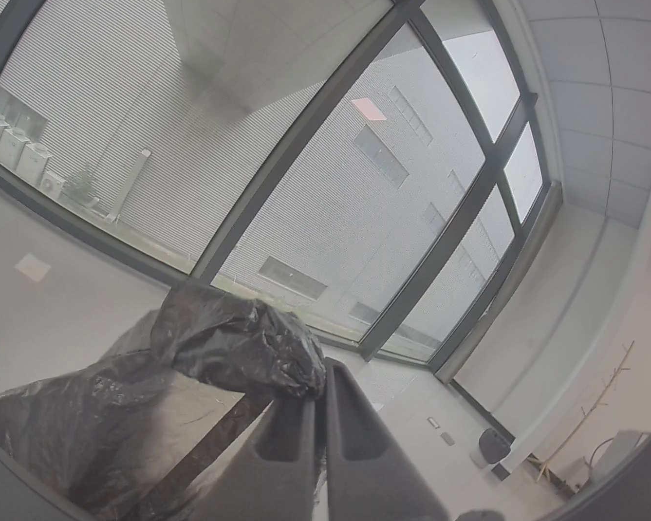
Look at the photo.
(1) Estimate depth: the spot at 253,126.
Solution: The depth is 99.8 cm.
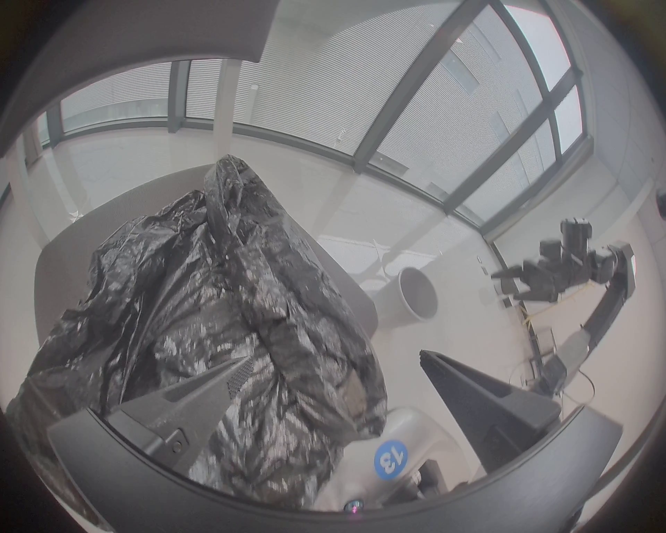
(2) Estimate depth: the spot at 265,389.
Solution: The depth is 11.6 cm.
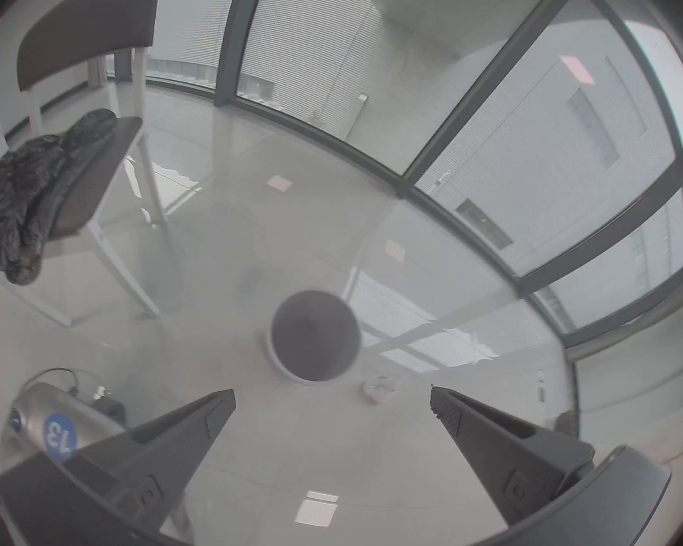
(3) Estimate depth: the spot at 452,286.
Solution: The depth is 112.7 cm.
